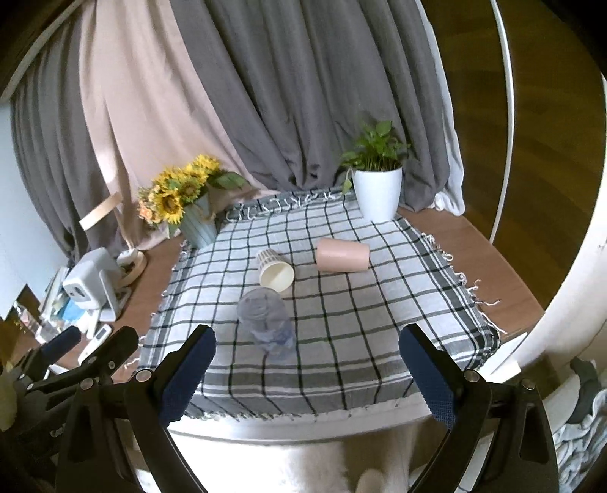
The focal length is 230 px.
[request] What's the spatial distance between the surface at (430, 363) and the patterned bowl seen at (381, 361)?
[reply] I'd need a view that shows the patterned bowl, and this one doesn't.
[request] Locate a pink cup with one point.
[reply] (342, 255)
